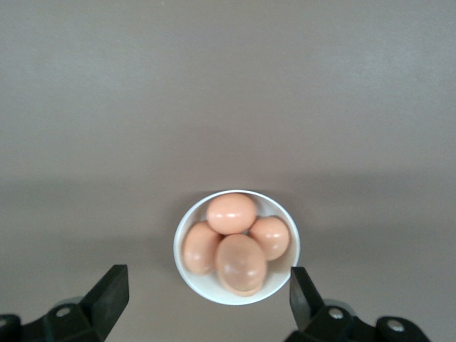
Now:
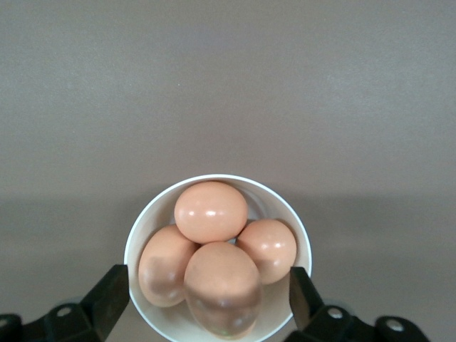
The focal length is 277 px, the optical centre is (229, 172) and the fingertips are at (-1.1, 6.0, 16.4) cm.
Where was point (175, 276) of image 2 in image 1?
[209, 256]
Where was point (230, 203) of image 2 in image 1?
[244, 208]
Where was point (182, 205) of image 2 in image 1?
[211, 210]
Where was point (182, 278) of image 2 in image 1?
[213, 258]
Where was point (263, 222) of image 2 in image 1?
[266, 219]
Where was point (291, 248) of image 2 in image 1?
[285, 237]
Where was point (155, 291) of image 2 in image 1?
[195, 265]
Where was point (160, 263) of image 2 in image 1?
[198, 248]
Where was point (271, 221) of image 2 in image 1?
[272, 218]
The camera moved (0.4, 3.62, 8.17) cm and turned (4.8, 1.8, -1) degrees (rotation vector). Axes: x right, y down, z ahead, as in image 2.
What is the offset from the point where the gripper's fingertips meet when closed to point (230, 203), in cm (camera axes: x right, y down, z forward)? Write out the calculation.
Same point in image 1: (244, 208)
Lens distortion: small
With the camera's turn undone = (244, 208) rotated by (-4.8, -1.8, 1) degrees = (235, 232)
Disparity in y = 232 − 203 = 29 px
Pixels from centre = 232 − 172 = 60 px
Depth = (focal length × move down − pixels from centre × move ahead) / disparity = (277 × 3.62 − 60 × 8.17) / 29 = (1002.74 − 490.2) / 29 = 512.54 / 29 = 17.7 cm
Right of the camera = (x − centre x) × depth / focal length = (230 − 229) × 17.7 / 277 = 0.1 cm
Down from the camera = (y − centre y) × depth / focal length = (203 − 172) × 17.7 / 277 = 2.0 cm
Offset = (right, down, depth) − fingertips = (0.1, 2.0, 17.7) − (-1.1, 6.0, 16.4) = (1.2, -4.0, 1.3) cm
Between the fingers? no
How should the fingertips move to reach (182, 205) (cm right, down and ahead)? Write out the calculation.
Same point in image 1: (211, 210)
Lens distortion: small
With the camera's turn undone = (211, 210) rotated by (-4.8, -1.8, 1) degrees = (201, 234)
Disparity in y = 234 − 205 = 29 px
Pixels from centre = 234 − 172 = 62 px
Depth = (focal length × move down − pixels from centre × move ahead) / disparity = (277 × 3.62 − 62 × 8.17) / 29 = (1002.74 − 506.54) / 29 = 496.2 / 29 = 17.1 cm
Right of the camera = (x − centre x) × depth / focal length = (182 − 229) × 17.1 / 277 = -2.9 cm
Down from the camera = (y − centre y) × depth / focal length = (205 − 172) × 17.1 / 277 = 2.0 cm
Offset = (right, down, depth) − fingertips = (-2.9, 2.0, 17.1) − (-1.1, 6.0, 16.4) = (-1.8, -4.0, 0.7) cm
Between the fingers? no
